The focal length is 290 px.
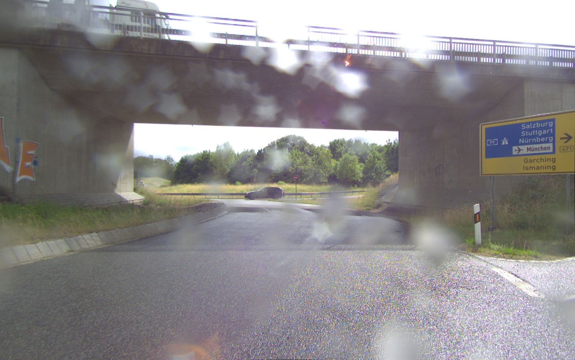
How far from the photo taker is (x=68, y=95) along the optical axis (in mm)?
13678

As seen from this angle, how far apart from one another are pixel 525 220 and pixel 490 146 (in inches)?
117

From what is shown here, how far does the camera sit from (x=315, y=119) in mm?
19559

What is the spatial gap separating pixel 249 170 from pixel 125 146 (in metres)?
52.4

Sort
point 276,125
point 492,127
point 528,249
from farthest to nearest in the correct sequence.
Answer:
point 276,125 > point 492,127 > point 528,249

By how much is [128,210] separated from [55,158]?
580 centimetres

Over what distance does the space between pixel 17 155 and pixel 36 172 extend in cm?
109

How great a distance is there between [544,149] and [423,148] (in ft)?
40.7

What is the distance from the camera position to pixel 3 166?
10.3 meters

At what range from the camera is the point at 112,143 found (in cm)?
1824

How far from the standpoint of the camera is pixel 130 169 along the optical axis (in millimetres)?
21231

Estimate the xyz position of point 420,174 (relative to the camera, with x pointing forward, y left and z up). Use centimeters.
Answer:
(2163, -958, 56)

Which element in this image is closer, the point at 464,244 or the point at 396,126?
the point at 464,244

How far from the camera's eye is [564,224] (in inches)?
363

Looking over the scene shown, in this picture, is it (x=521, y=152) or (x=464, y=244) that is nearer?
(x=464, y=244)

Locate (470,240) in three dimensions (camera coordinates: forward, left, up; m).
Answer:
(7.73, -4.74, -1.48)

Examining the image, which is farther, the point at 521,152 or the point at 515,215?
the point at 515,215

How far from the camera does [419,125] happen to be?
21.5m

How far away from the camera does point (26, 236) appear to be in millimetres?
5968

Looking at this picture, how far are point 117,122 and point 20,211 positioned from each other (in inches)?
454

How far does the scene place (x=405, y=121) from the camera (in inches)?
787

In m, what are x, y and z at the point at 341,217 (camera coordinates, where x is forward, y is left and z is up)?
(13.02, -2.30, -1.47)

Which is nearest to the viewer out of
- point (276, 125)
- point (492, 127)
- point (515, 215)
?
point (492, 127)
